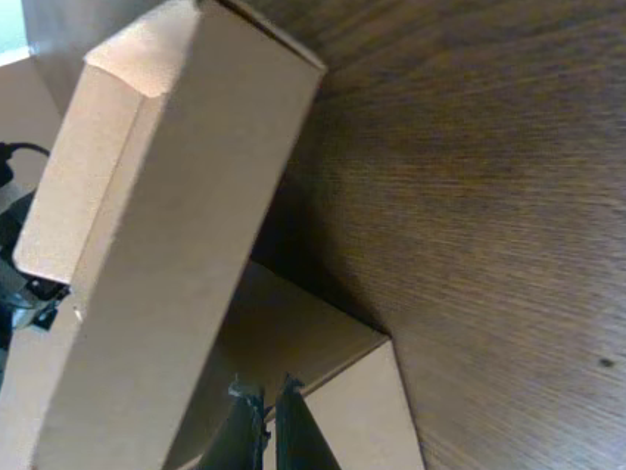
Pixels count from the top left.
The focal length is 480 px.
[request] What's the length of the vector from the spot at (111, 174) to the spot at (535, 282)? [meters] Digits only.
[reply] 0.255
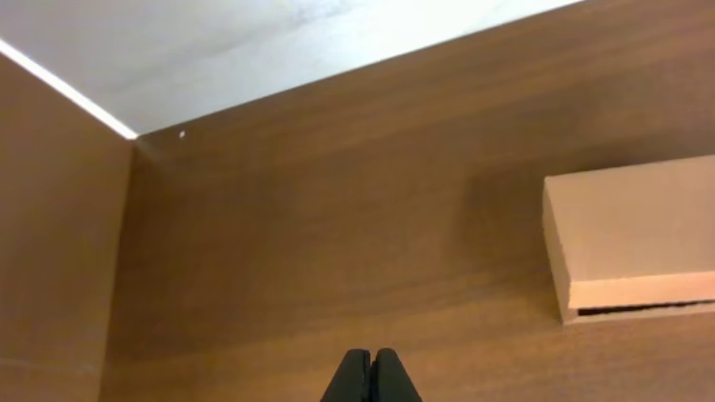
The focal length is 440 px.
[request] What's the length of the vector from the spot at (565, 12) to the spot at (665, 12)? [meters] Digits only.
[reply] 0.136
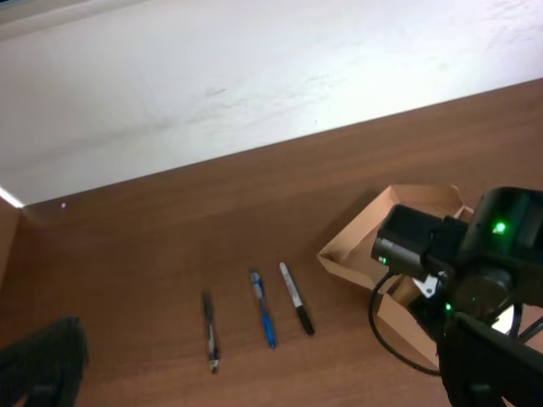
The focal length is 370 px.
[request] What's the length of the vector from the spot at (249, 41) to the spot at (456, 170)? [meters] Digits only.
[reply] 0.457
